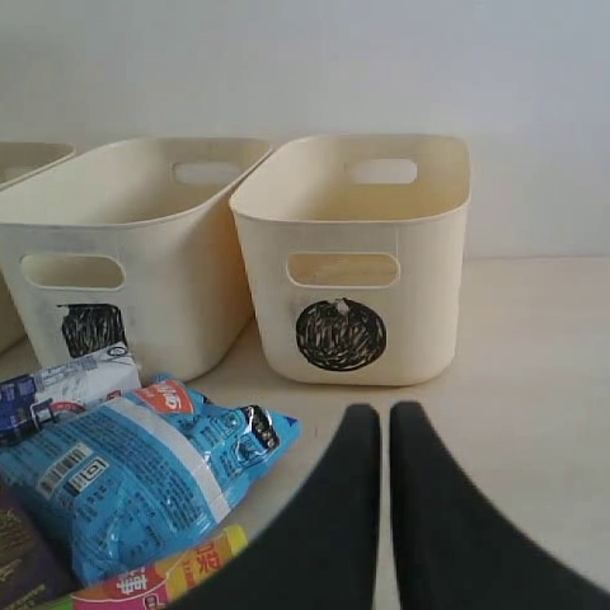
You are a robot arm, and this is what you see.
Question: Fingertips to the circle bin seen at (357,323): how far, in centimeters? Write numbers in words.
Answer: thirty-three centimetres

